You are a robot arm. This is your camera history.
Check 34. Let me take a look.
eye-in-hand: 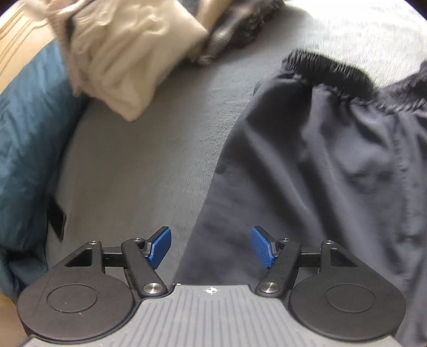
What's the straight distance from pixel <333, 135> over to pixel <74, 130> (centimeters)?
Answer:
62.1 centimetres.
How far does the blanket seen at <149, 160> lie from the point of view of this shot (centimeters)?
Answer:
26.9 centimetres.
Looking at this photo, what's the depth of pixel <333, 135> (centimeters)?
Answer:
14.2 centimetres.
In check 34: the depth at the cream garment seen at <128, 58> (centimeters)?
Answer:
24.1 centimetres.
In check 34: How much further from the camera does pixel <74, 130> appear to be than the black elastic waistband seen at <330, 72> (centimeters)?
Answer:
33.5 centimetres.
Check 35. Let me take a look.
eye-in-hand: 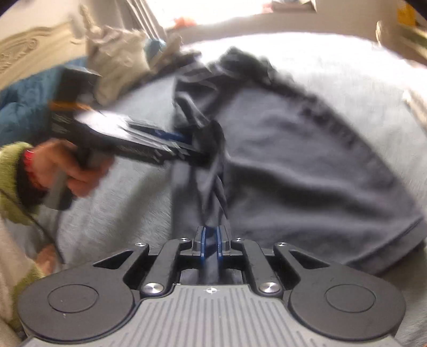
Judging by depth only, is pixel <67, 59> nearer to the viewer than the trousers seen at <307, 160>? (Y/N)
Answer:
N.
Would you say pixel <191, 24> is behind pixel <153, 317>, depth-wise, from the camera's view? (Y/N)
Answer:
Y.
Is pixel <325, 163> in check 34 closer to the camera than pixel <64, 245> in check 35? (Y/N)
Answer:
Y.
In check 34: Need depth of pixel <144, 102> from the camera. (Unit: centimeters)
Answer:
30.5 centimetres.
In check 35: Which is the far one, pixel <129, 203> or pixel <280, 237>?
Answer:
Pixel <129, 203>.
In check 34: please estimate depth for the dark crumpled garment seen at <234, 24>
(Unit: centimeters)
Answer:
22.6 centimetres.
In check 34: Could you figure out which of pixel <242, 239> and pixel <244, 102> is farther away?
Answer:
Pixel <244, 102>.
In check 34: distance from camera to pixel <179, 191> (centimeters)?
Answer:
22.9 centimetres.
